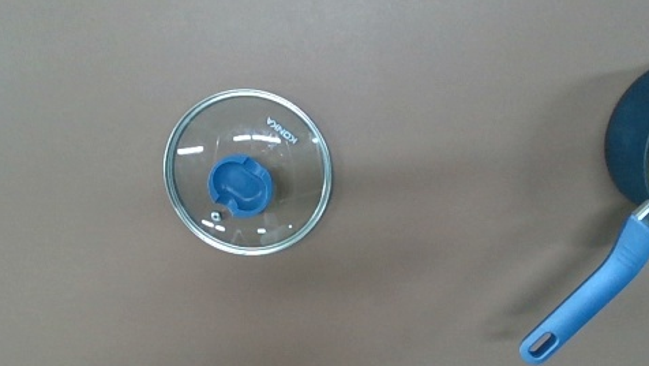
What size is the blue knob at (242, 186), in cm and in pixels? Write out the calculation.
Real span: about 6.2 cm
Edges: (214, 166), (267, 204)
Span in pixels = sqrt((267 - 214)^2 + (204 - 166)^2) = 65 px
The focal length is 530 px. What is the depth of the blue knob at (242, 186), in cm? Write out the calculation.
Depth = focal length * real span / span in pixels = 530 * 6.2 / 65 = 50.6 cm
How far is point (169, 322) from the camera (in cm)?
59.2
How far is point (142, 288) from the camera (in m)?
0.581
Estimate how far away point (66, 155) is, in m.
0.541
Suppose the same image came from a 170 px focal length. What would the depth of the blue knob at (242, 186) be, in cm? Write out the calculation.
Depth = focal length * real span / span in pixels = 170 * 6.2 / 65 = 16.2 cm
